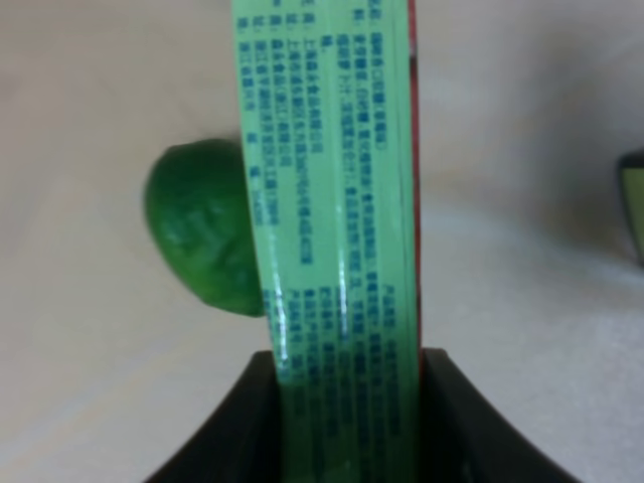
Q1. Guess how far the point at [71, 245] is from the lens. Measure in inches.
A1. 12.5

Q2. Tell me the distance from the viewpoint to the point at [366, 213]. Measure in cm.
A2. 9.6

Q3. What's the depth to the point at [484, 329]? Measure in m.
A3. 0.311

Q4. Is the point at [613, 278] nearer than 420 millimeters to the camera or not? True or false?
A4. True.

